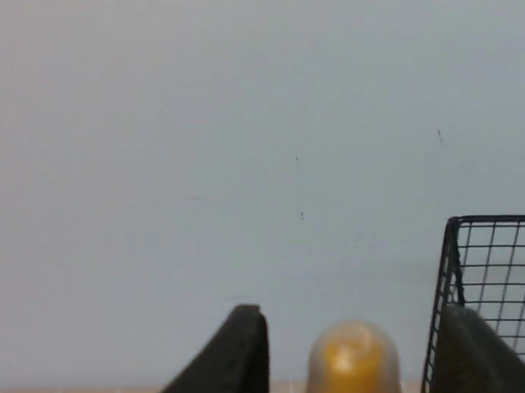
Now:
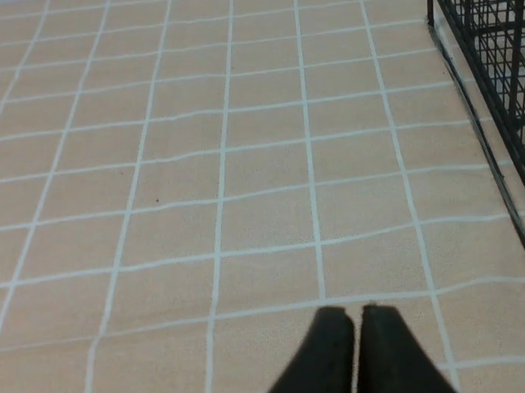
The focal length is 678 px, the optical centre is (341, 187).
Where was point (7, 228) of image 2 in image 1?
out of view
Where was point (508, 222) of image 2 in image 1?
out of view
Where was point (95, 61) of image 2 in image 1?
out of view
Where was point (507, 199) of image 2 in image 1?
out of view
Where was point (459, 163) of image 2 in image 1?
out of view
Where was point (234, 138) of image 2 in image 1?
out of view
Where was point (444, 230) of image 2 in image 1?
out of view
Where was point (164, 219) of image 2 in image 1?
out of view
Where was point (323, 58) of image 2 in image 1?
out of view
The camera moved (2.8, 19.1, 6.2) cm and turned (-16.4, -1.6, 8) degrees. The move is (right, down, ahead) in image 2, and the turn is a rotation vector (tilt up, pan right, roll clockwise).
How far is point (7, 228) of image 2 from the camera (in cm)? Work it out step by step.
Match in image 1: out of view, so can't triangulate
Depth: about 36.2 cm
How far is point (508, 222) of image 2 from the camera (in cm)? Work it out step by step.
Match in image 1: out of view, so can't triangulate
Depth: about 33.5 cm
